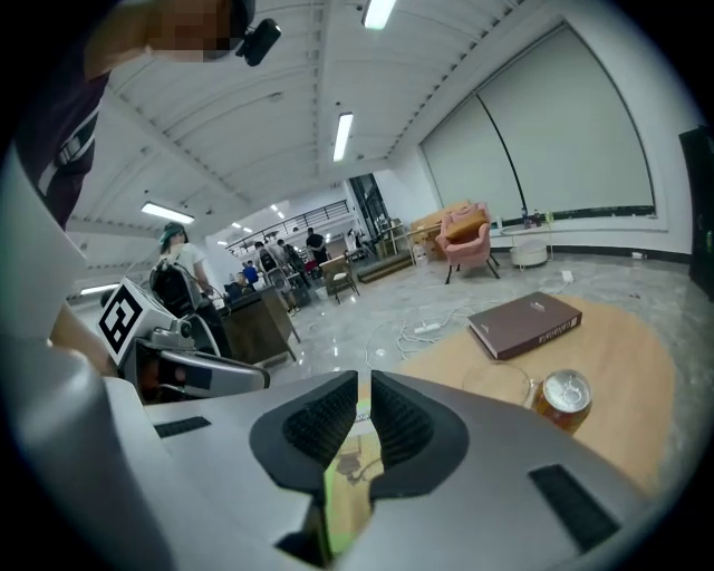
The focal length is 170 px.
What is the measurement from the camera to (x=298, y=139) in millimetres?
2243

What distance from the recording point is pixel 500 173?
1.893m

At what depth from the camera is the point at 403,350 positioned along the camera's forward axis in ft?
3.851

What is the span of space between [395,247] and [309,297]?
285.5 centimetres

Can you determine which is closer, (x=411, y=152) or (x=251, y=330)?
(x=251, y=330)

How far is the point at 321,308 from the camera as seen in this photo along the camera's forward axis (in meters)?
3.216

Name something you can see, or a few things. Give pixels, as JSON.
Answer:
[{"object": "brown book", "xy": [527, 325]}]

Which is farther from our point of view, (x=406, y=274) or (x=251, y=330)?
(x=406, y=274)

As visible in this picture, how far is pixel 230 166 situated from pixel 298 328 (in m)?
3.075

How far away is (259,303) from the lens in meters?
1.444

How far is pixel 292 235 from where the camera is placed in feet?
14.545

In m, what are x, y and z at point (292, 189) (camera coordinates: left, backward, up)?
(1.690, -3.561, 2.475)

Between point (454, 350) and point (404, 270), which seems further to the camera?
point (404, 270)

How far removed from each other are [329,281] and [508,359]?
10.998 feet

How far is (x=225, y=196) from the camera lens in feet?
8.359

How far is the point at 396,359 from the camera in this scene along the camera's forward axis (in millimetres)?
1115

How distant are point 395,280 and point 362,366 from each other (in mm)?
2261

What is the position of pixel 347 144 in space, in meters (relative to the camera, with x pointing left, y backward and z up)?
(0.311, -2.880, 3.085)
